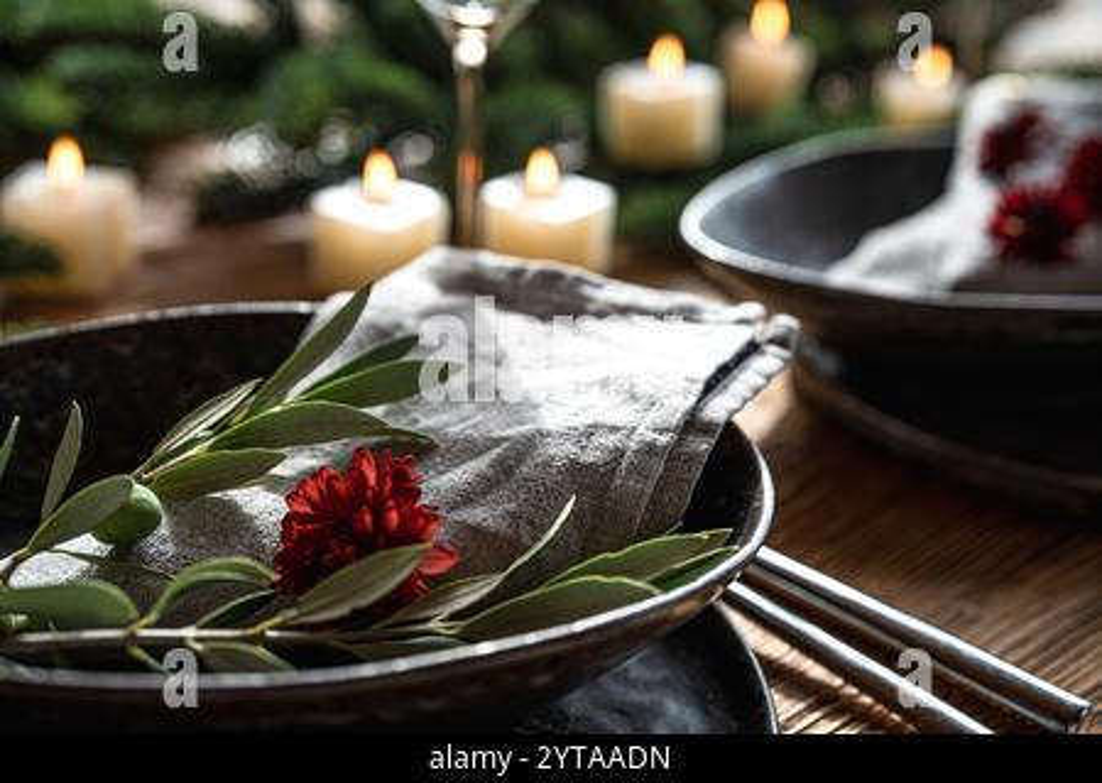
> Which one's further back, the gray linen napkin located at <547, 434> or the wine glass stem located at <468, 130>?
The wine glass stem.
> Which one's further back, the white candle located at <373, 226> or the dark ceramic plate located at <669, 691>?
The white candle.
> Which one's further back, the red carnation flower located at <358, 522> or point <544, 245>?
Point <544, 245>.
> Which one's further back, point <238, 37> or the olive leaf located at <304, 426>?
Point <238, 37>.
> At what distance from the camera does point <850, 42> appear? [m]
1.442 m.
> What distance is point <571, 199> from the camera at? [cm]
111.5 cm.
